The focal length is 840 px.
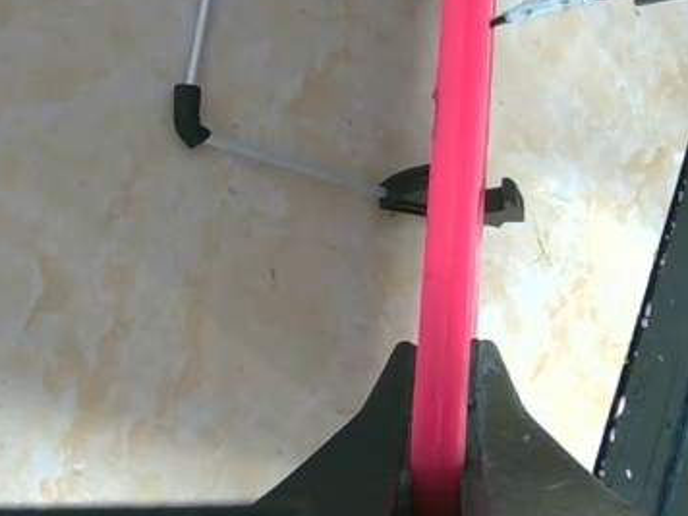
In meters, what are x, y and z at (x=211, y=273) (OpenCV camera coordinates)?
(-0.053, 0.006, 0.354)

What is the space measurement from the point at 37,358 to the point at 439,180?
0.25 m

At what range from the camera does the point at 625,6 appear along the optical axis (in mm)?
540

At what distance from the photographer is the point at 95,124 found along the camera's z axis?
1.096ft

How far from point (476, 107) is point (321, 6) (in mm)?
318

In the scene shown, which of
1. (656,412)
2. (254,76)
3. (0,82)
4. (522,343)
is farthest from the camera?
(656,412)

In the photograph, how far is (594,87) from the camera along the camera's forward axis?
1.680 feet

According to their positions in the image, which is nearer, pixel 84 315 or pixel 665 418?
pixel 84 315

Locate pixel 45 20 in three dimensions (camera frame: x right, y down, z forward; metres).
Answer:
(-0.111, -0.090, 0.328)

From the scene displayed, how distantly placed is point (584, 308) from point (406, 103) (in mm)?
165

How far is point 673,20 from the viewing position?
0.57 metres

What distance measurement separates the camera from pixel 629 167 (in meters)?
0.52

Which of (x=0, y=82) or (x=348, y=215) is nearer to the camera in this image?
(x=0, y=82)

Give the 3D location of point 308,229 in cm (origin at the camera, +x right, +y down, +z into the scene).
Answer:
(-1.5, -1.3, 38.3)

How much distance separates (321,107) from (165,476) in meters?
0.18

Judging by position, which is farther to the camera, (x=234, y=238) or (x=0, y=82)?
(x=234, y=238)

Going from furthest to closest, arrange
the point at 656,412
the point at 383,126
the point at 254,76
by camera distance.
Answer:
the point at 656,412, the point at 383,126, the point at 254,76

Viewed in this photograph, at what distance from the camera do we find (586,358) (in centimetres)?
47.8

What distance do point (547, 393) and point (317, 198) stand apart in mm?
176

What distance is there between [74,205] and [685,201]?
1.317 feet

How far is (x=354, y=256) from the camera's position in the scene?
1.297ft

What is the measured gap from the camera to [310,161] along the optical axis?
1.269 feet

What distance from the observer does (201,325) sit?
34.9 centimetres
